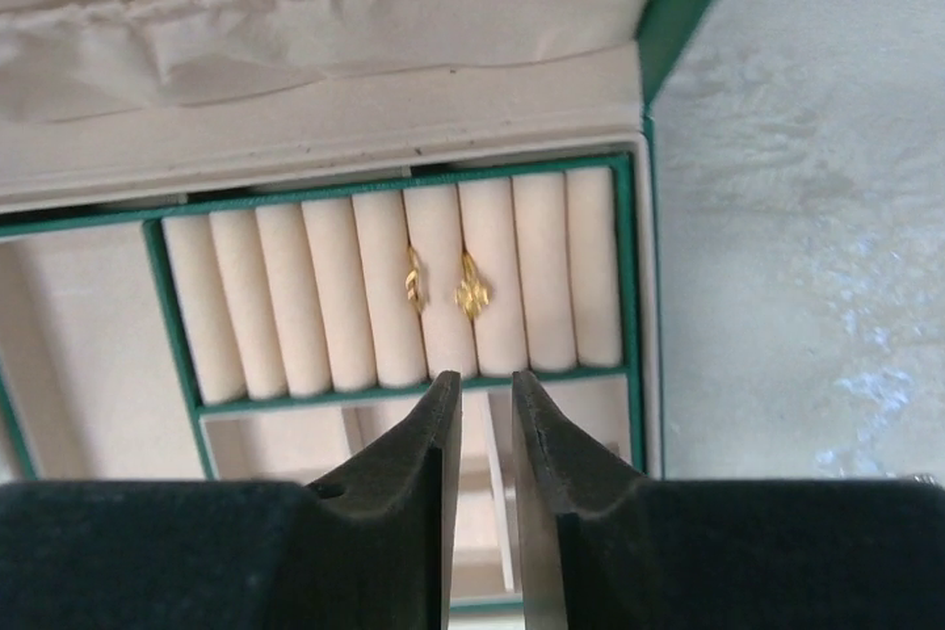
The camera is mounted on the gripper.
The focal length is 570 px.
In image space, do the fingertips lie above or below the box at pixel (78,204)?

below

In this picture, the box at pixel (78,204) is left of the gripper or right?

left

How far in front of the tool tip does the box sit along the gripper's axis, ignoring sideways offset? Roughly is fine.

6 cm

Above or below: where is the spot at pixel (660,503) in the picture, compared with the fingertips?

below

